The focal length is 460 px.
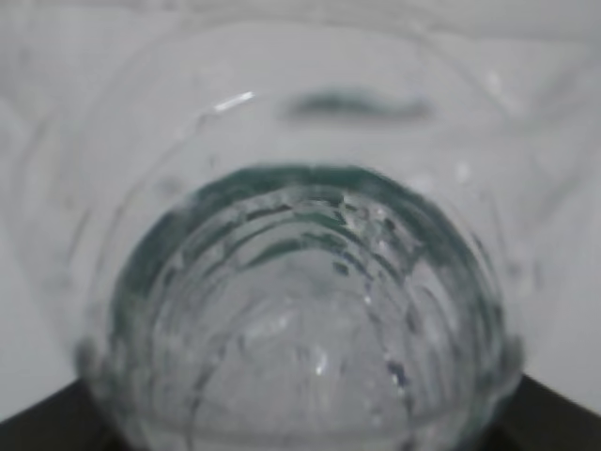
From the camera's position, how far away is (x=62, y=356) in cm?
18.3

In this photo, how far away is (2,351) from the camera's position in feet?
0.604

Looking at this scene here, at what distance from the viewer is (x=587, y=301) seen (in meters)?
0.195

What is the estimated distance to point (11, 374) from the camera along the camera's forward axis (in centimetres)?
17.7

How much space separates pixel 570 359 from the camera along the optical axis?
0.577 feet

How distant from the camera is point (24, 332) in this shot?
0.191m
